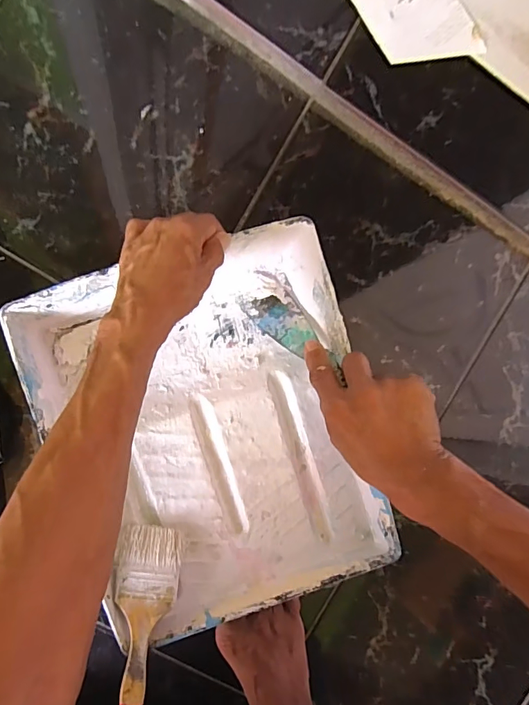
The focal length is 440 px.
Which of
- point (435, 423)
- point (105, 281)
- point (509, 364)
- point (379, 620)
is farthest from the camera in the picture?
point (509, 364)

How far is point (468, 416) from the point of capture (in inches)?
21.18

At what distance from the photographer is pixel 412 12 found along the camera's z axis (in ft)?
1.770

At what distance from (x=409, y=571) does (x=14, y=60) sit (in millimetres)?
671

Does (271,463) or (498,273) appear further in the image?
(498,273)

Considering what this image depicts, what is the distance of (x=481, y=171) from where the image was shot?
550 millimetres

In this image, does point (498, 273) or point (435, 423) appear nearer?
point (435, 423)

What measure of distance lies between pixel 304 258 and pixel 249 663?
0.409 metres

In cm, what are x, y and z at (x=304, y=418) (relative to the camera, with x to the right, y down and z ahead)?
(3.8, 7.4, 45.9)

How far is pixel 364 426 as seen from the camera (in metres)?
0.348

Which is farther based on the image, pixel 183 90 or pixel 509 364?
pixel 509 364

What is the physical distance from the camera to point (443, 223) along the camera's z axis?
549 millimetres

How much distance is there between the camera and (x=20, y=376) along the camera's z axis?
0.363 metres

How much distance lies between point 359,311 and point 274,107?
22.2 cm

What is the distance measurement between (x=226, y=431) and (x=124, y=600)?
0.630 feet

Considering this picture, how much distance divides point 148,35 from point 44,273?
250 mm

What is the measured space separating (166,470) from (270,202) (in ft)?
0.976

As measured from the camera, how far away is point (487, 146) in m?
0.552

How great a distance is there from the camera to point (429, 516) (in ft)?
1.062

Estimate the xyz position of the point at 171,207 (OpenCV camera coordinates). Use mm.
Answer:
(-100, -139, 480)

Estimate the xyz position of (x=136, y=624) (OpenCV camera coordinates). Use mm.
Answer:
(-119, 255, 356)

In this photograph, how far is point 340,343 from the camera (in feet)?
1.439

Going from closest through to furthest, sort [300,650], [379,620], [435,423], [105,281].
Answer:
[435,423] < [105,281] < [300,650] < [379,620]
